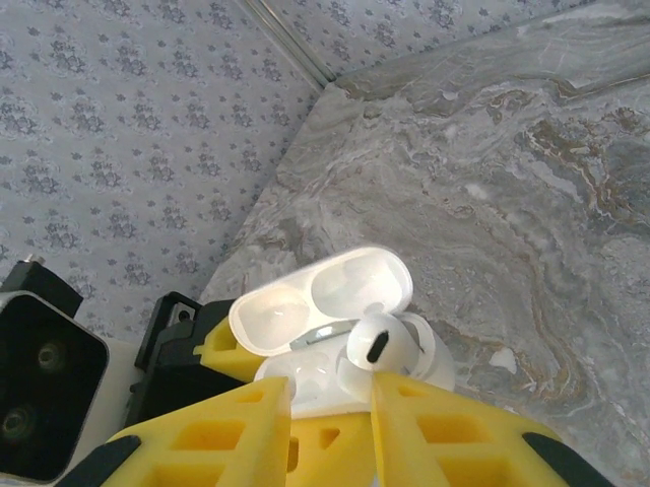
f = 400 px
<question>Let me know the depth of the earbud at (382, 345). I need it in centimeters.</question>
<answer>Depth: 10.0 cm.</answer>
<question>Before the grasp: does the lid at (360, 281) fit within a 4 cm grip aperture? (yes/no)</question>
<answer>yes</answer>
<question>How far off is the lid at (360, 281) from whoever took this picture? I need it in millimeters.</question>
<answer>Roughly 115 mm.</answer>
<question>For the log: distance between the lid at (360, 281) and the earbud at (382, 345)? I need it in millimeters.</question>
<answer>Close to 21 mm.</answer>
